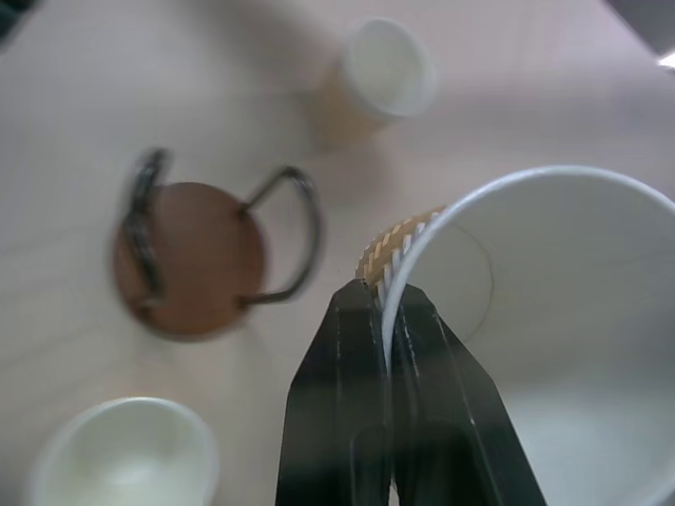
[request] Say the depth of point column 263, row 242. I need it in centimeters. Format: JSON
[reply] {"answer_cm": 30.9}
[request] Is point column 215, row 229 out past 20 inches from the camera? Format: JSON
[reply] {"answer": false}
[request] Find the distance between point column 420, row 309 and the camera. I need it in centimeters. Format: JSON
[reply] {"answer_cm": 7.3}
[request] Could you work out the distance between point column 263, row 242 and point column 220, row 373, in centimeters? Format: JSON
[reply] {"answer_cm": 9.7}
